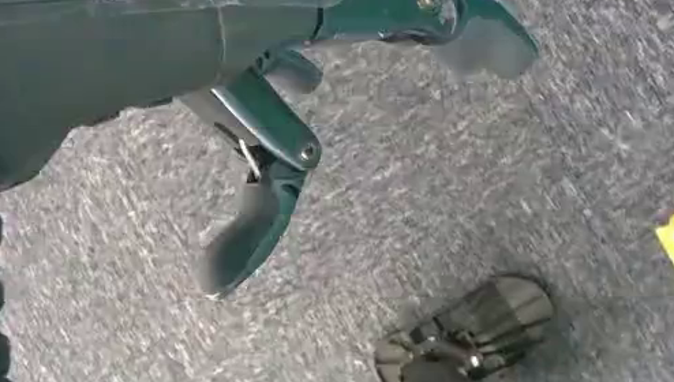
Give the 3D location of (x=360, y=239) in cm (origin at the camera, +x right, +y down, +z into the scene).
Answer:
(2.6, 5.0, 61.6)

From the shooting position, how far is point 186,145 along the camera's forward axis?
26.77 inches

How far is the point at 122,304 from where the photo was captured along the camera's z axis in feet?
2.371

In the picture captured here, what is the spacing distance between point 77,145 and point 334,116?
32.4 cm

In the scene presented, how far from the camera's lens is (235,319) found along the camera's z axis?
2.222 ft

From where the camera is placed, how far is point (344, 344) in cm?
63.3

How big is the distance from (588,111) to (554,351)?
235 mm

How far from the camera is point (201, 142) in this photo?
672 millimetres

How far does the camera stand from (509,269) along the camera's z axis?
0.562m

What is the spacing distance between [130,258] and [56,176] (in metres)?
0.137

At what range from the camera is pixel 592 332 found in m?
0.539

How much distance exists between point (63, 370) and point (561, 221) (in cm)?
62.3

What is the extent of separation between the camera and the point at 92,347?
746 millimetres

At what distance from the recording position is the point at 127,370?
28.70 inches

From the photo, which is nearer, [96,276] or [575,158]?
[575,158]

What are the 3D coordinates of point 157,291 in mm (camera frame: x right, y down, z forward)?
(-204, 115, 706)

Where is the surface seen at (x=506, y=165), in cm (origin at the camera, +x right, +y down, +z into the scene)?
(16.6, -2.5, 55.5)

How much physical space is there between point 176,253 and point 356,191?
22.9 centimetres

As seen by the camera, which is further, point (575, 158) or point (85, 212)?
point (85, 212)

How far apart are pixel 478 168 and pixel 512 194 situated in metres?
0.042
